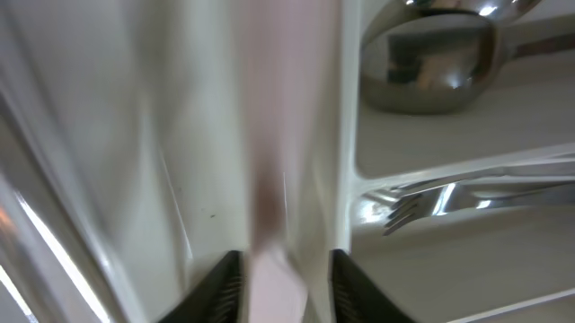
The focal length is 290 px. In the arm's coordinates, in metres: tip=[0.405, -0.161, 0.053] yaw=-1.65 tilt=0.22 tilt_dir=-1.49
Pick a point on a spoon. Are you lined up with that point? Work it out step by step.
Spoon: pixel (434, 61)
Where the gripper would land: (262, 182)
Error right in the image ≈ 0.078 m
Error up in the image ≈ 0.058 m
Image right, in the arm's axes = (cos(yaw), sin(yaw)) = (cos(-1.65), sin(-1.65)) = (-0.079, -0.997)
Image up, in the arm's axes = (-sin(yaw), cos(yaw)) = (0.997, -0.079)
Move = error right × image right + error up × image up = 0.078 × (-0.079, -0.997) + 0.058 × (0.997, -0.079) = (0.052, -0.082) m
New position = tip + move = (0.405, -0.161) + (0.052, -0.082) = (0.457, -0.243) m
Distance to move = √(0.052² + (-0.082)²) = 0.097 m
Lined up (within 0.02 m)? 0.097 ≥ 0.02, so no
